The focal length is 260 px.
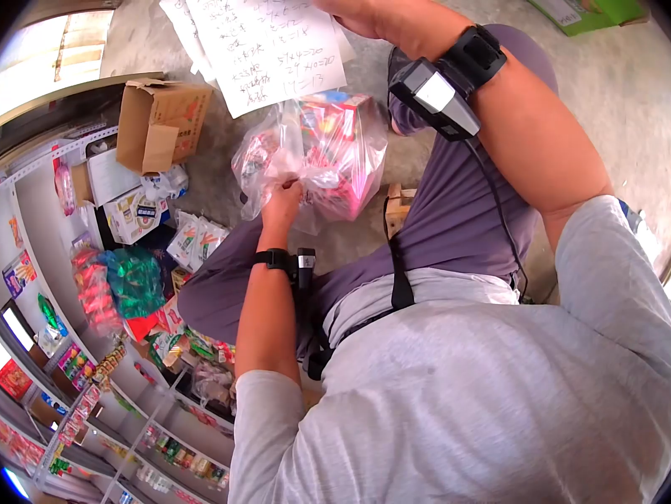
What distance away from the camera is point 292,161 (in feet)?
1.79

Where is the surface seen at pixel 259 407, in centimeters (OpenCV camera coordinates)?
(-8.5, 16.8, 23.6)

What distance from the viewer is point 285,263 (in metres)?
0.41

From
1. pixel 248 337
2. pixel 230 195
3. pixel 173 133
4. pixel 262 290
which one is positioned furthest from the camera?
pixel 230 195

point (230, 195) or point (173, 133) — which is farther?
point (230, 195)

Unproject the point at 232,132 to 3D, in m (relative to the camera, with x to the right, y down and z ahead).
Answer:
(-0.359, -0.416, 0.786)

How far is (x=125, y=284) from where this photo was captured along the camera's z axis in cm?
85.3

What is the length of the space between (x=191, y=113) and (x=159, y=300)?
895mm

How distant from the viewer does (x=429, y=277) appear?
1.056 ft

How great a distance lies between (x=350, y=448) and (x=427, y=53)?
11.85 inches

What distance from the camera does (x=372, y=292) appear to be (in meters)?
0.34

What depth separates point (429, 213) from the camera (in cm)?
31.6

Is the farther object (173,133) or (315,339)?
(173,133)

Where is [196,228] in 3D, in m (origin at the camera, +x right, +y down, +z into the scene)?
(-0.599, -0.103, 1.003)

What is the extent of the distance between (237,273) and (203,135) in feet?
2.19

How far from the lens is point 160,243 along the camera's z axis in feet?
3.38

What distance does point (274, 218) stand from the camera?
0.45 meters

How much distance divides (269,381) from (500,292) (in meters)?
0.31

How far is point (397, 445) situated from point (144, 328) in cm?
159.3

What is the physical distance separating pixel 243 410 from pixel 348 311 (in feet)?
0.65

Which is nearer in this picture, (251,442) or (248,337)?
(251,442)

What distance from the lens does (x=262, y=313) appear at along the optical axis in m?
0.34

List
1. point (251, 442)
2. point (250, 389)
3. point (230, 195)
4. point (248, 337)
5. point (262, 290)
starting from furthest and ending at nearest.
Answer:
point (230, 195) > point (262, 290) > point (248, 337) > point (250, 389) > point (251, 442)
